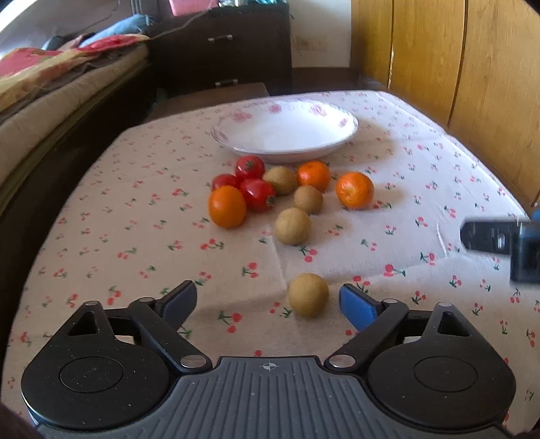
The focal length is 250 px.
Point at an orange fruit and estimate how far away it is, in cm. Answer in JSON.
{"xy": [227, 209], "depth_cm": 20.3}
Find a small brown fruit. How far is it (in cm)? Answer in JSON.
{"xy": [293, 224], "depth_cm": 18.9}
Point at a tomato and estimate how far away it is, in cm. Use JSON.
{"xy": [259, 194], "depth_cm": 21.5}
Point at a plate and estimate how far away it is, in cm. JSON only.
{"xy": [280, 131], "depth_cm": 33.3}
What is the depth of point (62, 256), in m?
0.198
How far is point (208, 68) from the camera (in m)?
0.846
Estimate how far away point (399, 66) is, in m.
0.823
